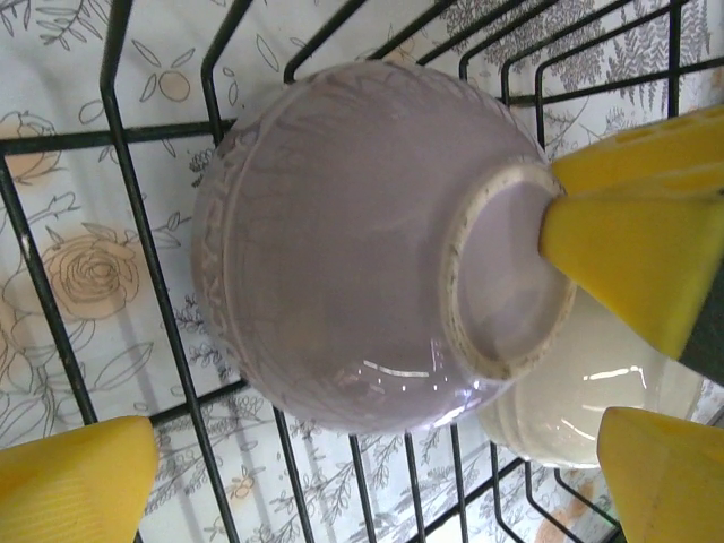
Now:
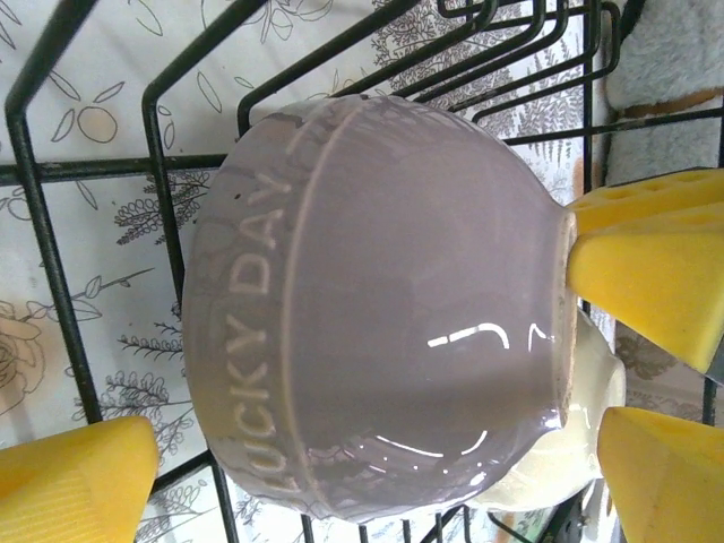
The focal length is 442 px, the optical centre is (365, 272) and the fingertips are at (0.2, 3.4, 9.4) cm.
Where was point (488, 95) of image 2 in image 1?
[559, 34]
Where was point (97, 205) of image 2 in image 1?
[175, 153]
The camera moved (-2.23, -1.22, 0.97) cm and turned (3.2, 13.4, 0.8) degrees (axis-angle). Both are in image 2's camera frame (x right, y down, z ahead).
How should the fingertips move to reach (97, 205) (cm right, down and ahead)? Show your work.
In image 1: (175, 153)
Lens distortion: small
Corrected for the turn = (175, 153) rotated by (-3.2, -13.4, -0.8) degrees = (38, 168)
Parallax in x = 38 - 97 = -59 px
Pixels from centre = 38 - 365 = -327 px
Depth = (focal length · move right - pixels from centre · move ahead) / parallax = (442 · (-2.23) - (-327) · 0.97) / (-59) = (-985.66 - (-317.19)) / (-59) = -668.47 / (-59) = 11.3 cm
Right of the camera = (x - centre x) · depth / focal length = (97 - 365) · 11.3 / 442 = -6.9 cm
Down from the camera = (y - centre y) · depth / focal length = (205 - 272) · 11.3 / 442 = -1.7 cm
From the fingertips = (right, down, depth) - fingertips = (-6.9, -1.7, 11.3) - (0.2, 3.4, 9.4) = (-7.1, -5.1, 1.9) cm
Between the fingers? no
